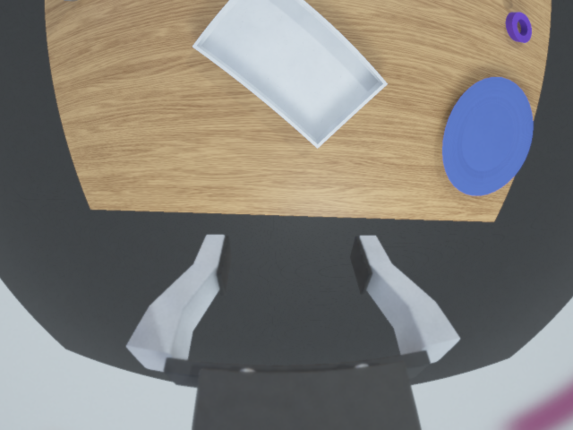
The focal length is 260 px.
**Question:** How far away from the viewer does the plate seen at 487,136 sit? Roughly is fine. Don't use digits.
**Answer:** Sixteen inches

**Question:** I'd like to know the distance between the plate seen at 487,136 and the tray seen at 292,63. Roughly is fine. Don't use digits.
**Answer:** Sixteen inches

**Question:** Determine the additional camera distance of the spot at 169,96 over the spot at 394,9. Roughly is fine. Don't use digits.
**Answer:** Three inches

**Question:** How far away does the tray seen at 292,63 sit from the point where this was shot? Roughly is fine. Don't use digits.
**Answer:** Fourteen inches

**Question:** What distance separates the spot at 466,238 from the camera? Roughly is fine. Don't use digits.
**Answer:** Fifty-eight inches

